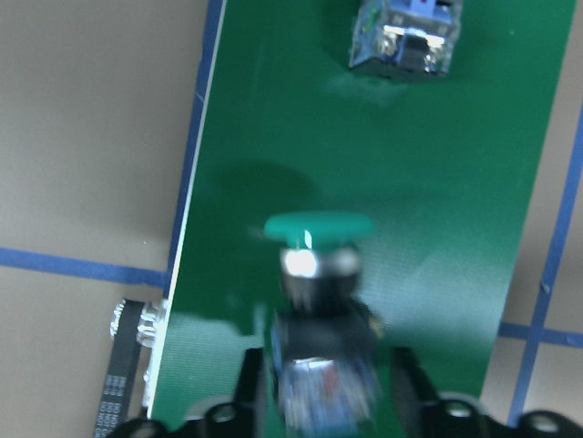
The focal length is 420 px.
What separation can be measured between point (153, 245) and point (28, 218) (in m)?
0.072

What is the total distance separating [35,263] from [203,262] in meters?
0.129

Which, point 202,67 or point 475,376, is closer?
point 475,376

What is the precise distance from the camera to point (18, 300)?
0.250 m

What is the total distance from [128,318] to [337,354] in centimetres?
15.0

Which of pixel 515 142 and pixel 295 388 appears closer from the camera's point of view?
pixel 295 388

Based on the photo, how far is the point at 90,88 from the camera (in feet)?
0.793

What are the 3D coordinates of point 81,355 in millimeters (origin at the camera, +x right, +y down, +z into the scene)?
(-130, 82, 258)

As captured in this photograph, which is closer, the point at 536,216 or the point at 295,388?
the point at 295,388

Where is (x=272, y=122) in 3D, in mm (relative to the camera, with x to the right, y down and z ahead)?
(-9, -42, 183)

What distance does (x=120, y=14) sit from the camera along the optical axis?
9.41 inches

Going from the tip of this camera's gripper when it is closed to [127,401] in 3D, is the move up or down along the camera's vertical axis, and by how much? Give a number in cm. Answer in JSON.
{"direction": "down", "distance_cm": 4.9}

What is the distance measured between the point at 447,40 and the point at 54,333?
0.866ft

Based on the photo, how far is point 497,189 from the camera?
0.197 metres

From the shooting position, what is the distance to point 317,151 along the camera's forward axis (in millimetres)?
186

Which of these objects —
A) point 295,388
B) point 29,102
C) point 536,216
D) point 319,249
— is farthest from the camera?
point 536,216

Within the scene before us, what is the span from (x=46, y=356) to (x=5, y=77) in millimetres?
164

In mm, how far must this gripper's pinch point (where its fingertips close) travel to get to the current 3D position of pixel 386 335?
50

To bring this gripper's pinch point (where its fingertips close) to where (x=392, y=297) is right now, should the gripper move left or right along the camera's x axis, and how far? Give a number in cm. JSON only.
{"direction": "right", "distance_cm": 3.3}

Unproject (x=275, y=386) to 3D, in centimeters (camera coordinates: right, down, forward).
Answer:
(-0.7, 6.1, 15.6)

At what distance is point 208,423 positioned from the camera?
105 mm

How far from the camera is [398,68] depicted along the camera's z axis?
0.568 ft

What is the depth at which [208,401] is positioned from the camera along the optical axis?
0.193 metres

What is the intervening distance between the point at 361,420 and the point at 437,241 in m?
0.093

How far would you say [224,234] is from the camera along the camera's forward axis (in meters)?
0.185

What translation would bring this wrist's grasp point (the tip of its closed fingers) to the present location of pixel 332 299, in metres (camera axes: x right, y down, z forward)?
(0.002, -0.027, 0.000)

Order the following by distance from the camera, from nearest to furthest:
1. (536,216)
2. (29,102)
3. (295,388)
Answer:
(295,388) < (29,102) < (536,216)
